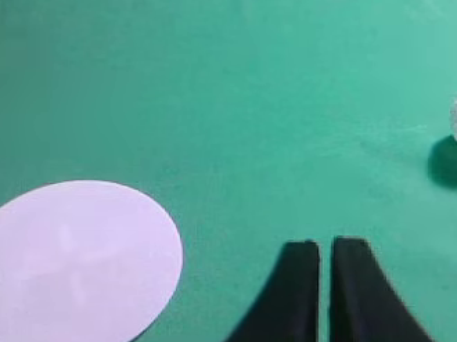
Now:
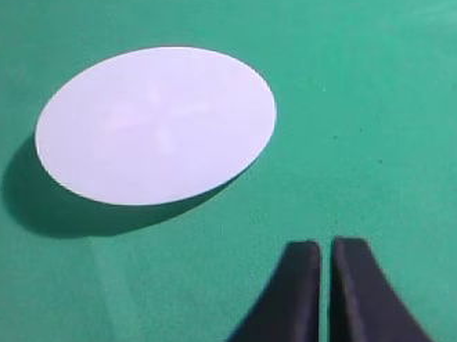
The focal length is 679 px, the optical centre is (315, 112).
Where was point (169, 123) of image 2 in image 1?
[81, 270]
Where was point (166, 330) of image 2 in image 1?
out of view
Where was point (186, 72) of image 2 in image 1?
[97, 210]
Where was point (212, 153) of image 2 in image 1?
[123, 304]
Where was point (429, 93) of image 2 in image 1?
[320, 238]
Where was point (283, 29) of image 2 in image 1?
[189, 157]
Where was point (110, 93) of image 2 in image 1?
[22, 235]
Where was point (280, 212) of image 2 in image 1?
out of view
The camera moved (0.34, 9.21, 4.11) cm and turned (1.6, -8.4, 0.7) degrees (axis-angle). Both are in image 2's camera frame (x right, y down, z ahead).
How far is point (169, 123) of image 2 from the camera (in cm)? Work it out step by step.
Match in image 1: (81, 270)
Lens distortion: small
Without the rotation = (81, 270) rotated by (-1.6, 8.4, -0.7) degrees = (189, 286)
Parallax in y = 286 - 123 = 163 px
Pixels from centre = 286 - 112 = 174 px
Depth = (focal length × move down - pixels from centre × move ahead) / parallax = (679 × 9.21 - 174 × 4.11) / 163 = (6253.59 - 715.14) / 163 = 5538.45 / 163 = 34.0 cm
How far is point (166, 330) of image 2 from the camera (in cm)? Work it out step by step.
Match in image 1: out of view, so can't triangulate
Estimated depth ≈ 25.9 cm
